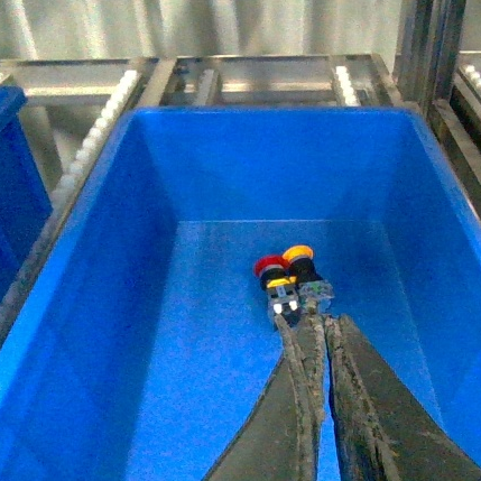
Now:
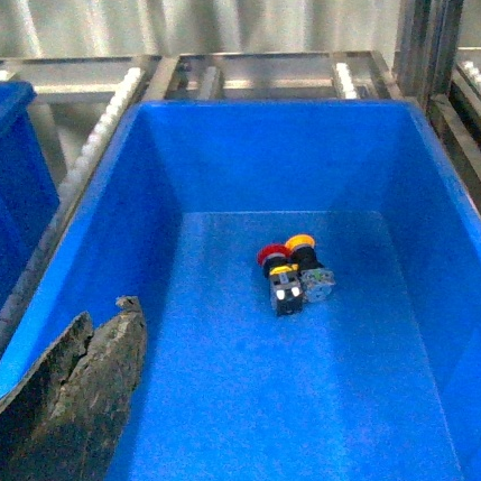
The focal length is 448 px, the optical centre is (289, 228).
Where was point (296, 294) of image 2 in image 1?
[294, 308]
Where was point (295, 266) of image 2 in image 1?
[293, 278]
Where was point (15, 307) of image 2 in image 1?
[3, 321]
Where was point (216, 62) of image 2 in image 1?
[215, 64]
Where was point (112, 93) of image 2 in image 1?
[108, 96]
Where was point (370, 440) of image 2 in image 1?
hidden
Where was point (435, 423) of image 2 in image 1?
hidden
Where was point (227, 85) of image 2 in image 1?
[224, 88]
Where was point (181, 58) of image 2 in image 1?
[178, 61]
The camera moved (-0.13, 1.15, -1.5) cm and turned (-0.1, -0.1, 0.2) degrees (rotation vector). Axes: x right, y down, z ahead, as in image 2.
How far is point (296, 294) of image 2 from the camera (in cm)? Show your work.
Same point in image 1: (294, 308)
Lens distortion: small
Corrected for the turn = (294, 308) rotated by (0.1, 0.1, -0.2) degrees = (295, 307)
Parallax in y = 307 - 294 = 13 px
Pixels from centre = 307 - 228 = 79 px
Depth = (focal length * move down - pixels from centre * move ahead) / parallax = (448 * 1.15 - 79 * (-1.5)) / 13 = (515.2 - (-118.5)) / 13 = 633.7 / 13 = 48.7 cm
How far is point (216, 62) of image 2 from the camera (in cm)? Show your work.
Same point in image 1: (215, 64)
Lens distortion: small
Corrected for the turn = (215, 64) rotated by (0.1, 0.1, -0.2) degrees = (215, 63)
Parallax in x = 215 - 216 = -1 px, too small to triangulate
Estimated depth ~ 108.3 cm
